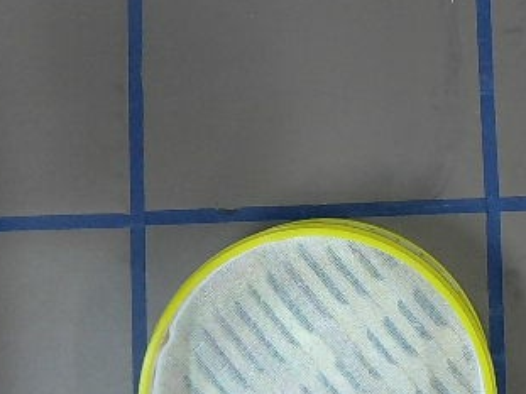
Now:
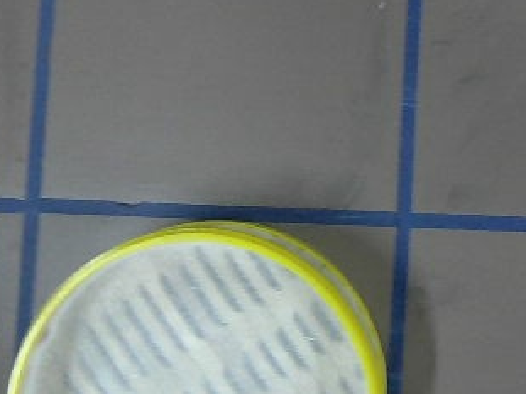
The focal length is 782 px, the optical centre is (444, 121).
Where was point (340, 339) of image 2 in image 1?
[445, 323]
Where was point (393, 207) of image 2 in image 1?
[481, 193]
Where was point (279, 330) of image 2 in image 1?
[385, 319]
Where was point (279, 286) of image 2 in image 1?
[381, 276]
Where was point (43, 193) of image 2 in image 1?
[146, 207]
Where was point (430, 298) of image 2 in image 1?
[525, 279]
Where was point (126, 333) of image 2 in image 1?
[239, 334]
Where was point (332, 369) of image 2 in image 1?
[439, 353]
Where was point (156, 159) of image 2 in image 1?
[251, 166]
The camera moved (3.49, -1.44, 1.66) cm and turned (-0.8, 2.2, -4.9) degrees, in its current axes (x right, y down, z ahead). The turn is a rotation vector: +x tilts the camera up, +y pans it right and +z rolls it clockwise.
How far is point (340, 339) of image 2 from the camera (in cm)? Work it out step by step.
In image 1: (445, 323)
Lens distortion: small
With the camera's turn undone = (445, 323) rotated by (0.8, -2.2, 4.9) degrees = (398, 310)
Disparity in x = 398 - 340 = 58 px
Pixels from centre = 398 - 444 = -46 px
Depth = (focal length * move right - pixels from centre * move ahead) / disparity = (782 * 3.49 - (-46) * 1.66) / 58 = (2729.18 - (-76.36)) / 58 = 2805.54 / 58 = 48.4 cm
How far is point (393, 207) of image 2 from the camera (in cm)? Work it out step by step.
In image 1: (481, 193)
Lens distortion: small
With the camera's turn undone = (481, 193) rotated by (0.8, -2.2, 4.9) degrees = (445, 184)
Disparity in x = 445 - 393 = 52 px
Pixels from centre = 445 - 444 = 1 px
Depth = (focal length * move right - pixels from centre * move ahead) / disparity = (782 * 3.49 - 1 * 1.66) / 52 = (2729.18 - 1.66) / 52 = 2727.52 / 52 = 52.5 cm
